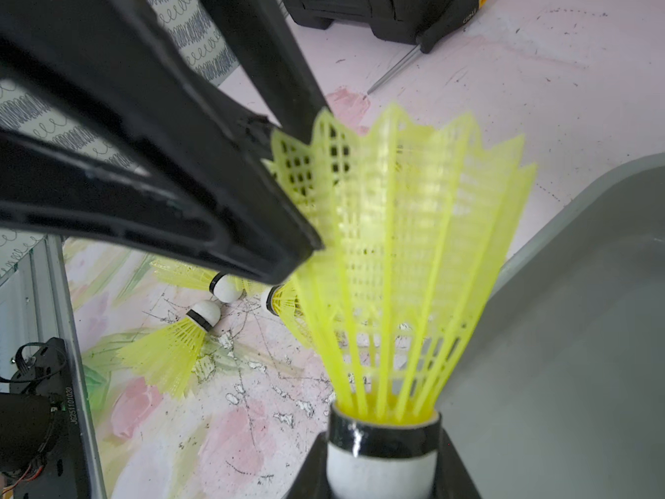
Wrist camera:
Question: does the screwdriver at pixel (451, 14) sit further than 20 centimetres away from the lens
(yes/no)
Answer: Yes

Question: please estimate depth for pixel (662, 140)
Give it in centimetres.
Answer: 21.6 centimetres

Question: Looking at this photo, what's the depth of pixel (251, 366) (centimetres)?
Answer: 30.4 centimetres

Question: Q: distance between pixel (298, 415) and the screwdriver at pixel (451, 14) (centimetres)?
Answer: 39.4 centimetres

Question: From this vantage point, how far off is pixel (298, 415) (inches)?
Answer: 10.4 inches

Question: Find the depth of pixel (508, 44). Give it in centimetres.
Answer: 31.9 centimetres

